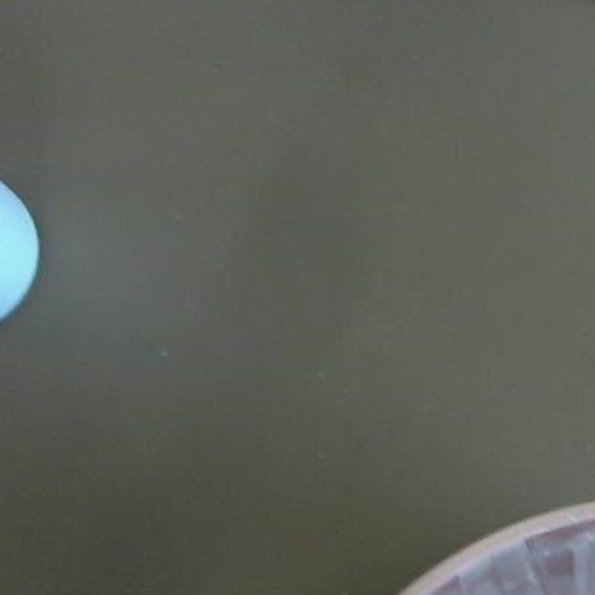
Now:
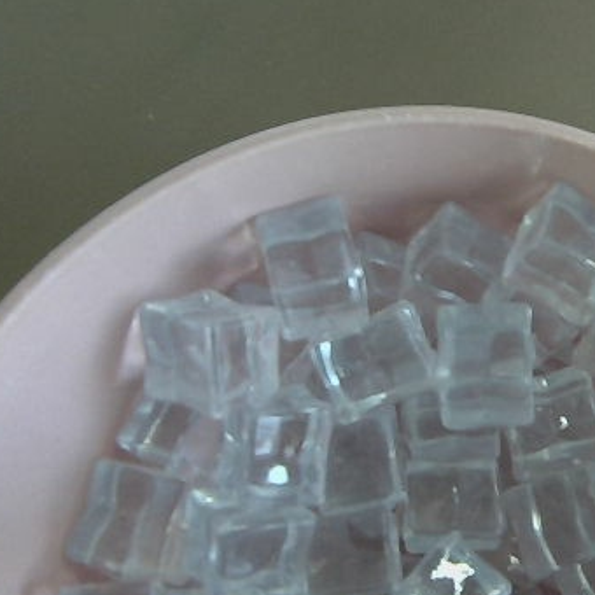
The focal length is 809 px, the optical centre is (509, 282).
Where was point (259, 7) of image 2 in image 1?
[403, 260]
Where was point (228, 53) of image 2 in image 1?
[380, 309]
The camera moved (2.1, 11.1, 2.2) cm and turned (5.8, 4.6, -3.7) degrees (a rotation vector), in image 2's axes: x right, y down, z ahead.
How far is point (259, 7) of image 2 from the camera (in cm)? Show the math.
In image 1: (403, 260)
Lens distortion: small
With the camera's turn undone = (403, 260) rotated by (-5.8, -4.6, 3.7) degrees = (335, 333)
Shift in y = 333 − 7 = 326 px
Pixels from centre = 333 − 282 = 51 px
Depth = (focal length × move down − pixels from centre × move ahead) ÷ shift = (809 × 11.1 − 51 × 2.2) ÷ 326 = (8979.9 − 112.2) ÷ 326 = 8867.7 ÷ 326 = 27.2 cm
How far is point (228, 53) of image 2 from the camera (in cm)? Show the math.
In image 1: (380, 309)
Lens distortion: small
With the camera's turn undone = (380, 309) rotated by (-5.8, -4.6, 3.7) degrees = (307, 382)
Shift in y = 382 − 53 = 329 px
Pixels from centre = 382 − 282 = 100 px
Depth = (focal length × move down − pixels from centre × move ahead) ÷ shift = (809 × 11.1 − 100 × 2.2) ÷ 329 = (8979.9 − 220) ÷ 329 = 8759.9 ÷ 329 = 26.6 cm
